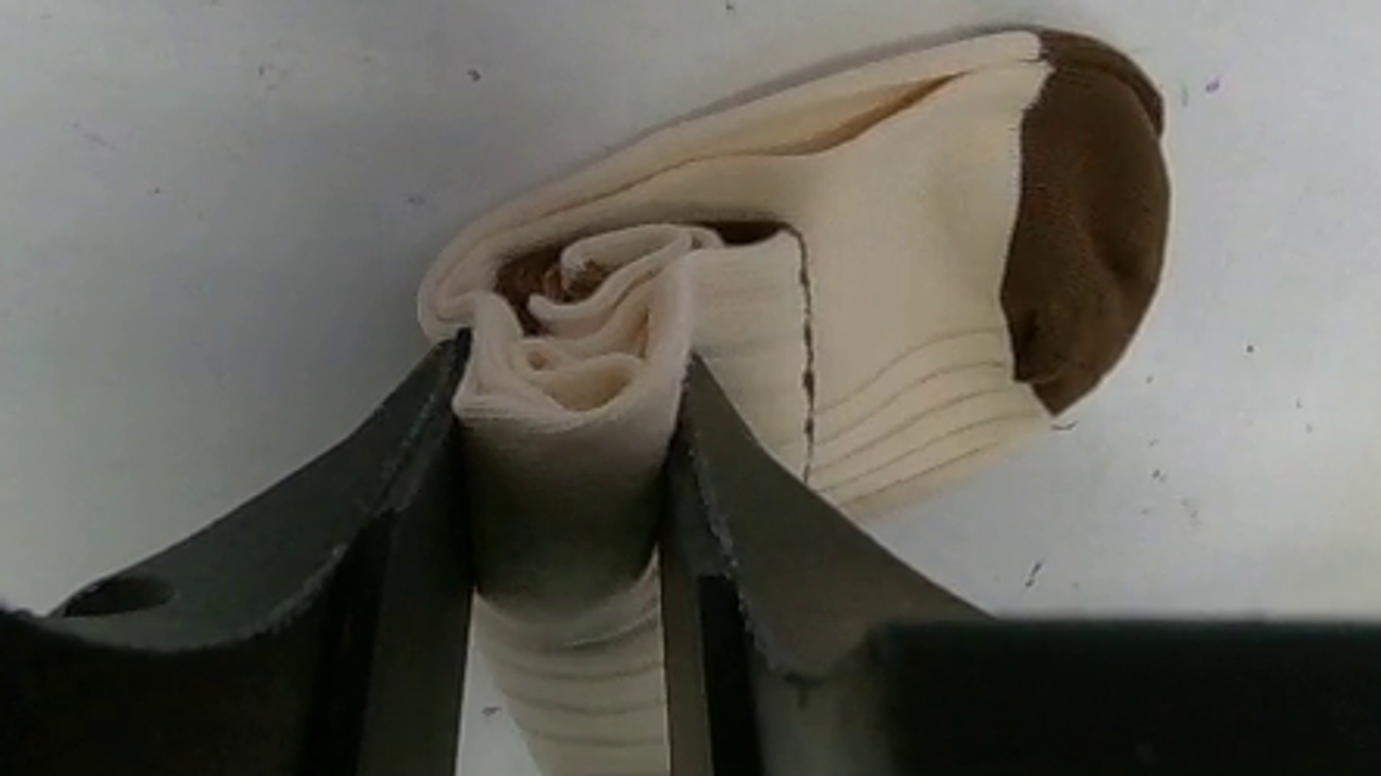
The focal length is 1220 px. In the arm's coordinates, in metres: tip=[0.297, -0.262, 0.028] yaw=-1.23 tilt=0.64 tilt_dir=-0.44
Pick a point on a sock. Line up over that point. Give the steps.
Sock: pixel (908, 250)
Spot straight below the gripper: (573, 374)
Gap right in the picture ≈ 0.059 m
Gap up in the picture ≈ -0.001 m
Picture right, in the arm's axes = (cos(yaw), sin(yaw)) = (cos(-1.23), sin(-1.23)) = (0.334, -0.942)
Picture up, in the arm's axes = (-sin(yaw), cos(yaw)) = (0.942, 0.334)
Move = gap right × picture right + gap up × picture up = 0.059 × (0.334, -0.942) + (-0.001) × (0.942, 0.334) = (0.019, -0.056) m
Target = tip + move = (0.297, -0.262) + (0.019, -0.056) = (0.316, -0.318) m
Length of the move = √(0.019² + (-0.056)²) = 0.059 m
Lined up to begin with (within 0.02 m)? 0.059 ≥ 0.02, so no
